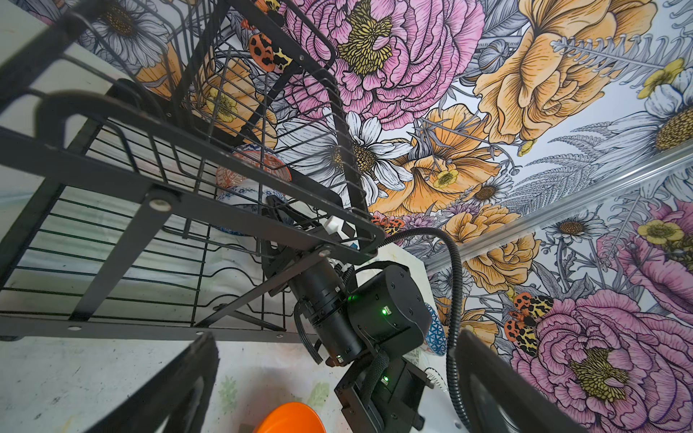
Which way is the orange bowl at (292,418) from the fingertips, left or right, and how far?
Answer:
55 mm to the left
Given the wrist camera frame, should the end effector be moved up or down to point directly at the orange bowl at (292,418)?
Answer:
Down
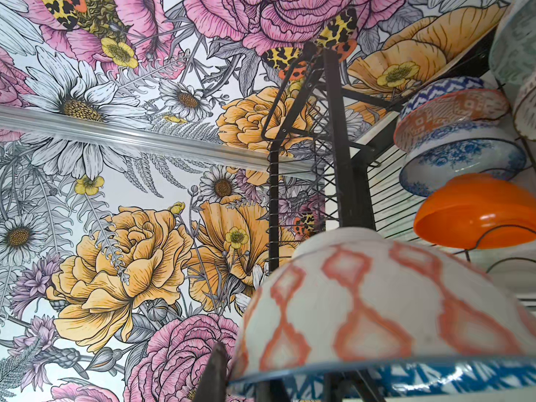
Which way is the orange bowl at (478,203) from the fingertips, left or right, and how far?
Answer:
234 mm to the right
